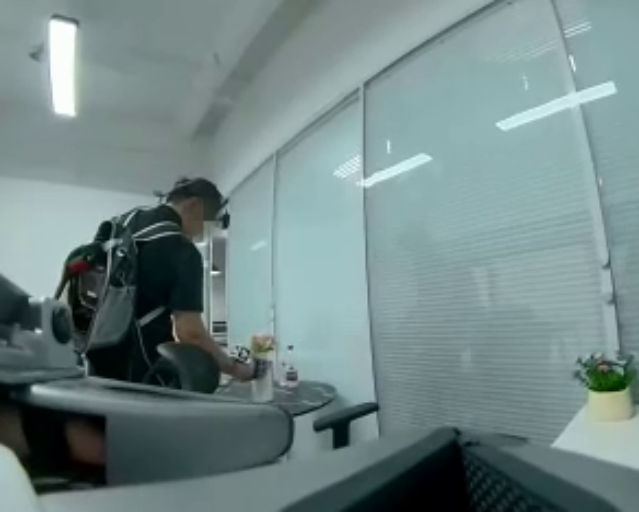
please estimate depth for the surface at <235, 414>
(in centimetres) ~12.9 centimetres.
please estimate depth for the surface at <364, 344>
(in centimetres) ~158.8 centimetres.
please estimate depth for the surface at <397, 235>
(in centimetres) ~144.7 centimetres.
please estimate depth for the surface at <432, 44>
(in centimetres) ~138.2 centimetres.
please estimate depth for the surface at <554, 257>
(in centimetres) ~82.9 centimetres.
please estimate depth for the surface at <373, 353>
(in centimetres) ~153.5 centimetres.
